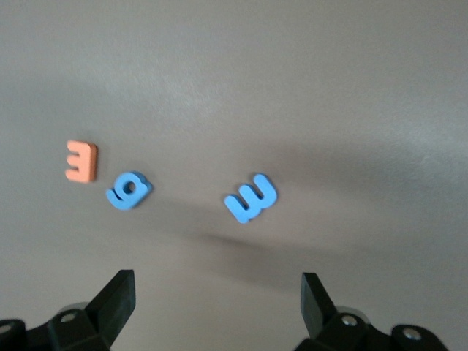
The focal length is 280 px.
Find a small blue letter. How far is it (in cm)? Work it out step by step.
Position in the image: (244, 213)
Opposite edges: (232, 213), (271, 184)
Size in pixels = sqrt((271 - 232)^2 + (213 - 184)^2) = 49 px
Actual size ≈ 3.6 cm
Depth = focal length * actual size / size in pixels = 280 * 3.6 / 49 = 20.6 cm
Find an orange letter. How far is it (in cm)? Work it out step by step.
Position in the image: (83, 173)
Opposite edges: (79, 181), (82, 142)
Size in pixels = sqrt((82 - 79)^2 + (181 - 142)^2) = 39 px
Actual size ≈ 3.2 cm
Depth = focal length * actual size / size in pixels = 280 * 3.2 / 39 = 23.0 cm
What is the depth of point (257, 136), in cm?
21.0
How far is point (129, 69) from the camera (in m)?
0.213
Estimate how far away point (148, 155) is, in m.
0.223
